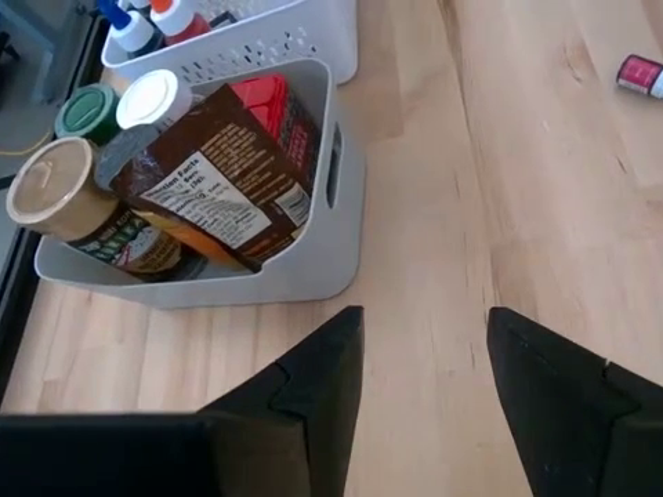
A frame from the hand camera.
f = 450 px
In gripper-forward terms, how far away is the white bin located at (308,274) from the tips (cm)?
13.8 cm along the approach axis.
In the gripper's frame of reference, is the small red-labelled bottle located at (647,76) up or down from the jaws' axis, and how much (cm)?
The up/down move of the end effector in its own frame that lines it up with the small red-labelled bottle located at (647,76) is 6.4 cm up.
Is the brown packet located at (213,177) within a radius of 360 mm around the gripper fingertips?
yes
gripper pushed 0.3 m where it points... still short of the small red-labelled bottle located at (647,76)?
no
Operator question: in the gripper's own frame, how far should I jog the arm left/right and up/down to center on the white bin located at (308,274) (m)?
To line the gripper up with the white bin located at (308,274) in its own frame, it should move 0.055 m left and 0.043 m down.
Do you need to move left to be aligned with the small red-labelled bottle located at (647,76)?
no
